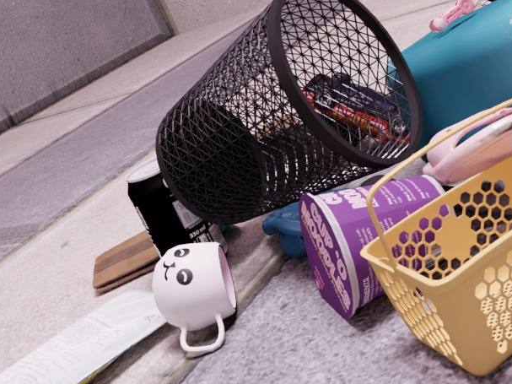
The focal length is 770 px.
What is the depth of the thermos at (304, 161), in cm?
108.8
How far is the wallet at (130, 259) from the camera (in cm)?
106.1
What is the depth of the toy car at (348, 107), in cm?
107.9
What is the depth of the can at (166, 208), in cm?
94.5
